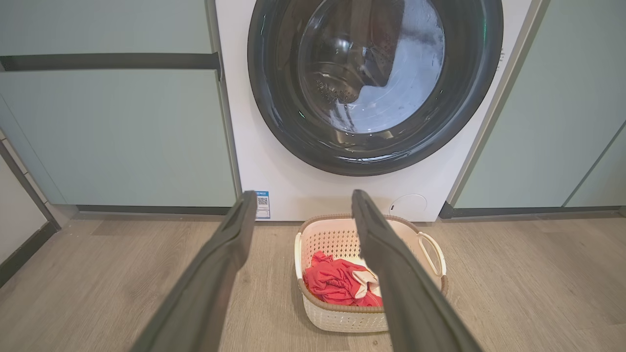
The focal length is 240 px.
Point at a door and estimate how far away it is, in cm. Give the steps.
Pixel: (274, 122)
Edge pixels: (251, 88), (488, 88)
Size in the image = 488 - 251 = 237 px
Actual size ≈ 48.1 cm
Distance = focal length × actual size / size in the image = 240 × 48.1 / 237 = 48.7 cm
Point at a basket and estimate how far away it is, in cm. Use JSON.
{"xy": [337, 318], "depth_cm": 45.4}
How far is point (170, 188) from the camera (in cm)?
67.3
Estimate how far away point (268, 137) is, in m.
0.587
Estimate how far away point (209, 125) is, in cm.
56.7
